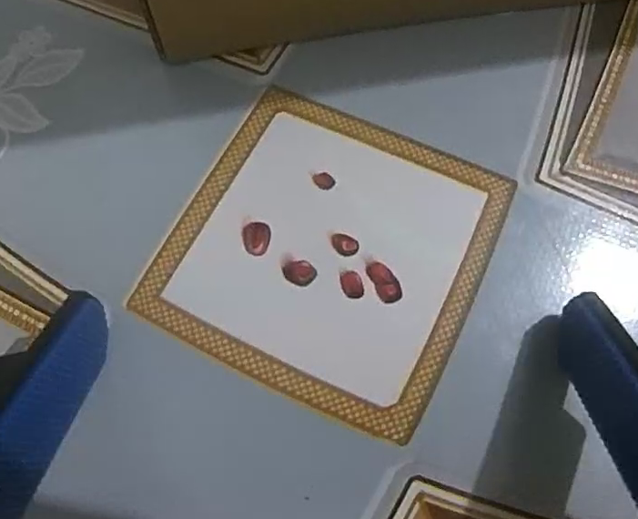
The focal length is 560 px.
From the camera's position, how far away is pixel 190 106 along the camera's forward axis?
137mm

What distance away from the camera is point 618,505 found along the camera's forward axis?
0.10 meters

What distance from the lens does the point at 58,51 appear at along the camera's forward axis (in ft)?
0.47

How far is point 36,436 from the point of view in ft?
0.26

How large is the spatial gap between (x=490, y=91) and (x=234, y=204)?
0.07 metres

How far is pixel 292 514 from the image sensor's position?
10.5 centimetres

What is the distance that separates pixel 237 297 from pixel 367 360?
3.0 cm

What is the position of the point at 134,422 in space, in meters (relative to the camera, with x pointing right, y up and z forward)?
(-0.038, -0.036, 0.111)

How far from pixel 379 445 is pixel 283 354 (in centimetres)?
2.7

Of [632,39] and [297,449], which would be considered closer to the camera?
[297,449]

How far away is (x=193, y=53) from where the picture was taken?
5.41 inches

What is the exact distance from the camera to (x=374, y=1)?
5.08 inches

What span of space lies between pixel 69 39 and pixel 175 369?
103 mm

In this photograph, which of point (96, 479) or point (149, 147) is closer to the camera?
point (96, 479)

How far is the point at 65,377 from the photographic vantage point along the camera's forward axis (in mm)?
92

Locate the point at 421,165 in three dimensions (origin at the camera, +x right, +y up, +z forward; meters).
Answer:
(0.024, 0.022, 0.130)

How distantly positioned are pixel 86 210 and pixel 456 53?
105 millimetres

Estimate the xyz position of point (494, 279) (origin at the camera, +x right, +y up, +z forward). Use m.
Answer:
(0.039, -0.005, 0.120)

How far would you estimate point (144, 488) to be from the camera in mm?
106

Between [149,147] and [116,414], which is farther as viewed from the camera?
[149,147]

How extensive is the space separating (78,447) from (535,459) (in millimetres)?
95
